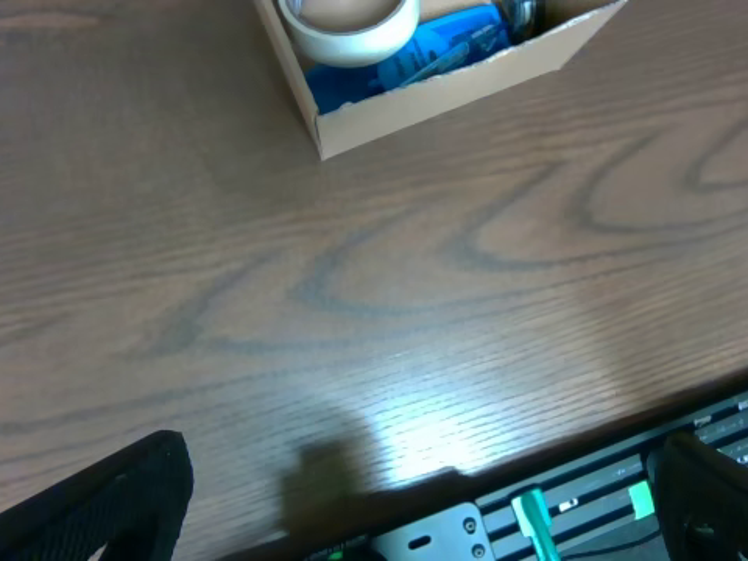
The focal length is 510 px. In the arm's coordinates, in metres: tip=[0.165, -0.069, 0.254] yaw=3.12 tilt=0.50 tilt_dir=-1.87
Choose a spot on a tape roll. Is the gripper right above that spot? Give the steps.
Tape roll: pixel (354, 49)
Where the gripper would land: (362, 340)
Error right in the image: about -0.008 m
Error up in the image: about 0.186 m
Image right, in the arm's axes = (cos(yaw), sin(yaw)) = (cos(3.12), sin(3.12)) = (-1.000, 0.022)
Image up, in the arm's axes = (-sin(yaw), cos(yaw)) = (-0.022, -1.000)
Move = error right * image right + error up * image up = -0.008 * (-1.000, 0.022) + 0.186 * (-0.022, -1.000) = (0.004, -0.186) m
Target = tip + move = (0.165, -0.069) + (0.004, -0.186) = (0.169, -0.255) m
Distance to move = sqrt(0.004^2 + (-0.186)^2) = 0.186 m
Lined up (within 0.02 m)? 0.186 >= 0.02, so no
